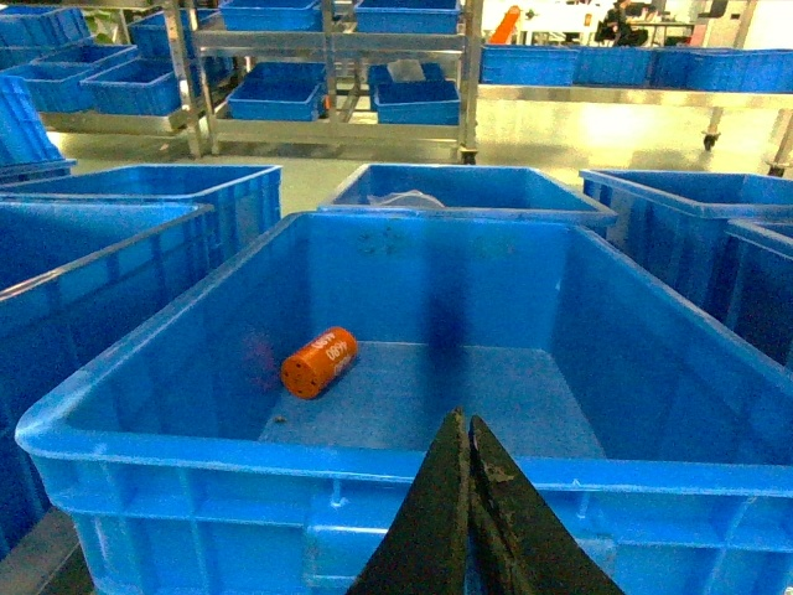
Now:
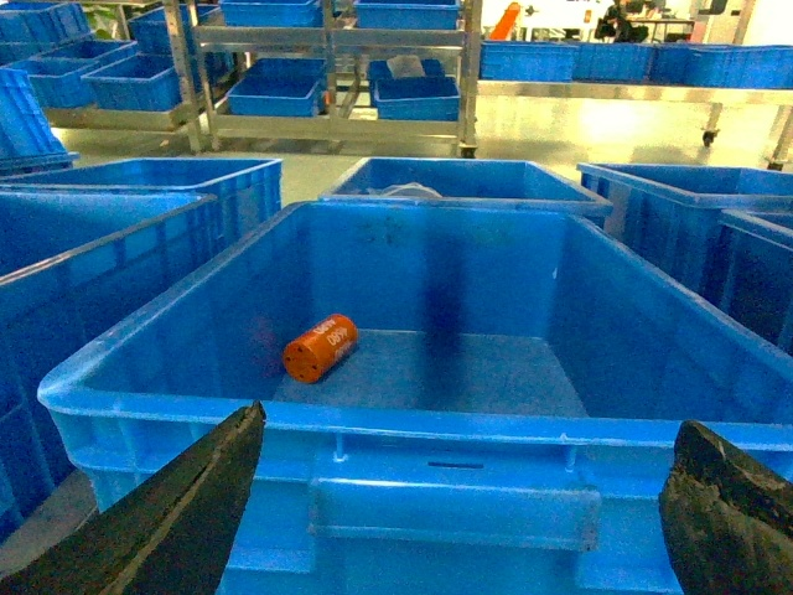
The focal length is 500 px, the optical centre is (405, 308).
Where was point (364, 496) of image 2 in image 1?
[363, 544]
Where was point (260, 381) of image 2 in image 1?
[257, 397]
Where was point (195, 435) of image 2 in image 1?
[183, 478]
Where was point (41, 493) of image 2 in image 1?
[30, 517]
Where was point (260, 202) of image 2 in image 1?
[259, 210]
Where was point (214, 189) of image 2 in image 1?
[212, 197]
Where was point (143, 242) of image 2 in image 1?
[137, 255]
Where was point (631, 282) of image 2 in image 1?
[638, 298]
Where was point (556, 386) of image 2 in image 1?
[561, 401]
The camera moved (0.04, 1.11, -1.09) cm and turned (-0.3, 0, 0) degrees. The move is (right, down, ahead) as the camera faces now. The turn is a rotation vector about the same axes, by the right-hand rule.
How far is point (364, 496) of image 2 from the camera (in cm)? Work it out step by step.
Same point in image 1: (363, 544)
Lens distortion: small
With the camera's turn undone = (363, 544) rotated by (0.3, 0, 0) degrees = (363, 541)
Parallax in y = 541 - 496 = 45 px
Pixels from centre = 541 - 308 = 233 px
Depth = (focal length · move down - pixels from centre · move ahead) / parallax = (500 · 1.11 - 233 · (-1.09)) / 45 = (555 - (-253.97)) / 45 = 808.97 / 45 = 18.0 cm
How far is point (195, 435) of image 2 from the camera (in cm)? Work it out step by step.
Same point in image 1: (183, 478)
Lens distortion: small
With the camera's turn undone = (183, 478) rotated by (0.3, 0, 0) degrees = (183, 475)
Parallax in y = 475 - 435 = 40 px
Pixels from centre = 475 - 308 = 167 px
Depth = (focal length · move down - pixels from centre · move ahead) / parallax = (500 · 1.11 - 167 · (-1.09)) / 40 = (555 - (-182.03)) / 40 = 737.03 / 40 = 18.4 cm
